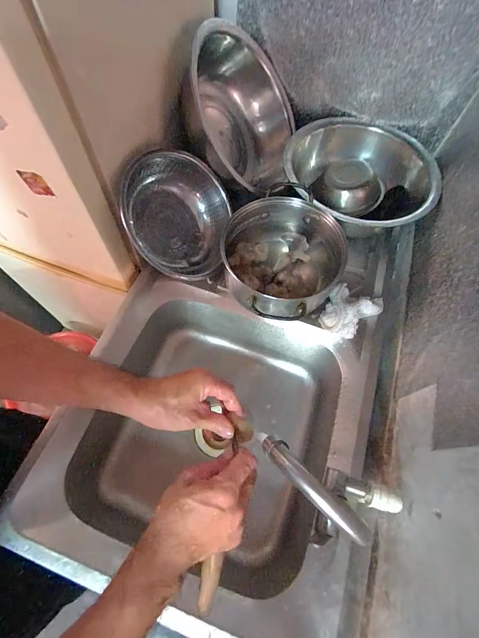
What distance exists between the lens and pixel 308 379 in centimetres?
69.0

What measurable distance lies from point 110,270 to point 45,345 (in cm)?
33.7

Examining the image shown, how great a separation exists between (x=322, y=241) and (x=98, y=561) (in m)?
0.655

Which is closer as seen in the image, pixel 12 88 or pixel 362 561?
pixel 12 88

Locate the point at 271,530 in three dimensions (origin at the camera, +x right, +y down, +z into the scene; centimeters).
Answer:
(6.0, 40.2, 57.4)

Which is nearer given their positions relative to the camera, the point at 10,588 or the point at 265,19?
the point at 10,588

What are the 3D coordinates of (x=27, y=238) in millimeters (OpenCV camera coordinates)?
(-449, -172, 642)

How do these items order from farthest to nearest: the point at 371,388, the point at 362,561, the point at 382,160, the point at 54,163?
the point at 382,160 → the point at 371,388 → the point at 362,561 → the point at 54,163

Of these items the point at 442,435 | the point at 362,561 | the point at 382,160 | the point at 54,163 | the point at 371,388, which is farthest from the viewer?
the point at 382,160

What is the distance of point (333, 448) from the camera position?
20.02 inches

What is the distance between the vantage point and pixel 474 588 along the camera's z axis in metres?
0.260

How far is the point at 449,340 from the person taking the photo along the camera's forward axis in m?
0.430

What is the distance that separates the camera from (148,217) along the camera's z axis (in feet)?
2.013

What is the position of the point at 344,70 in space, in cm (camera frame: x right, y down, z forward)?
(23.4, -55.7, 67.8)

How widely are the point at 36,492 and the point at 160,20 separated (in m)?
0.912

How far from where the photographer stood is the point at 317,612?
0.409 meters

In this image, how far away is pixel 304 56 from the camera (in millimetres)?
673

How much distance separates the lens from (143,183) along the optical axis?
0.561m

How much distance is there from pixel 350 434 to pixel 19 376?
0.479m

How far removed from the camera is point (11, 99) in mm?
343

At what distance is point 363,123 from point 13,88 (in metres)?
0.720

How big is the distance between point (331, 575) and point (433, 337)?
14.89 inches

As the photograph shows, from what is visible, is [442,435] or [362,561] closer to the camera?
[442,435]
